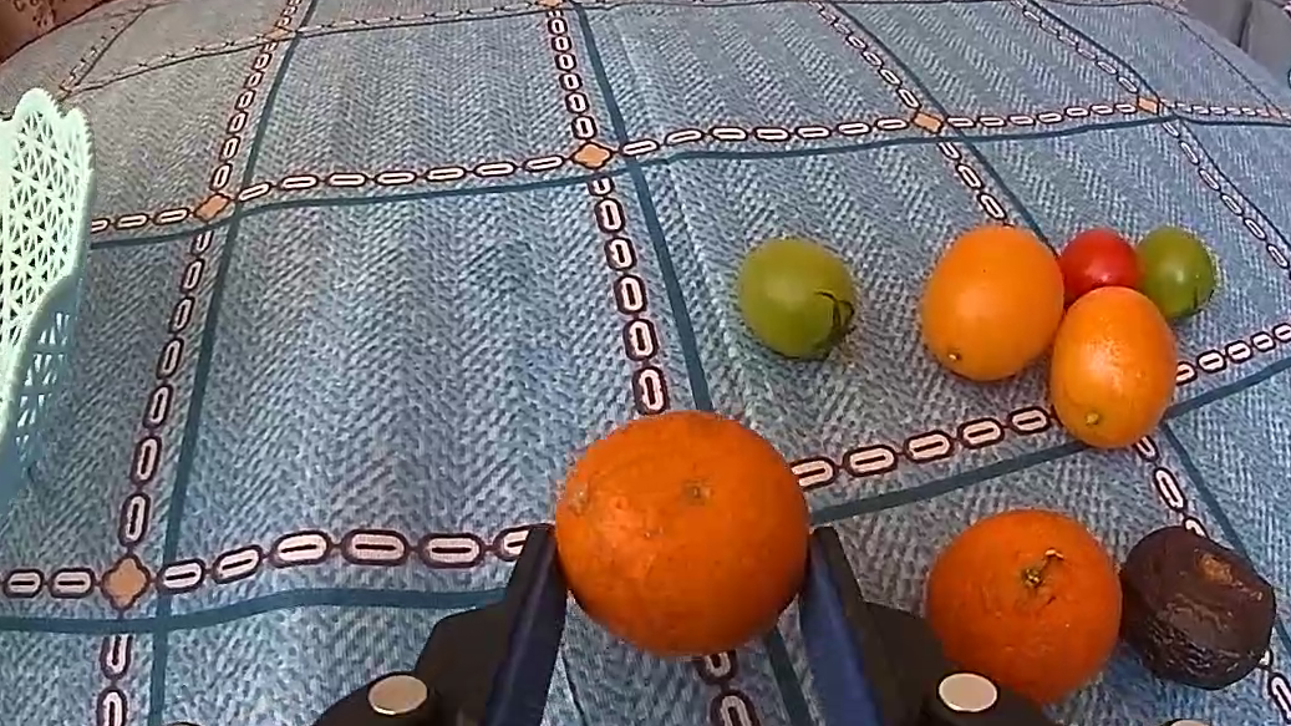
Q1. If this photo were flipped left to right, would the small red tomato at (1096,259) appear to the right or left of the tangerine at (681,523)? Answer in JSON.
A1. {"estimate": "left"}

Q2. The dark avocado would end up on which side, right or left, if the picture were turned through 360°? Answer in JSON.
A2. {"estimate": "right"}

Q3. Pushing the tangerine at (681,523) away from the small red tomato at (1096,259): right or left, camera view? Answer in JSON.
A3. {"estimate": "left"}

Q4. Which half of the photo, left or right, would you crop off to get rid of the dark avocado? Answer in JSON.
A4. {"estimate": "right"}

Q5. If a sensor reports each object's distance from the lens in meters, which reading would be lower, the small red tomato at (1096,259) or the dark avocado? Answer in JSON.
A5. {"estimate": "the dark avocado"}

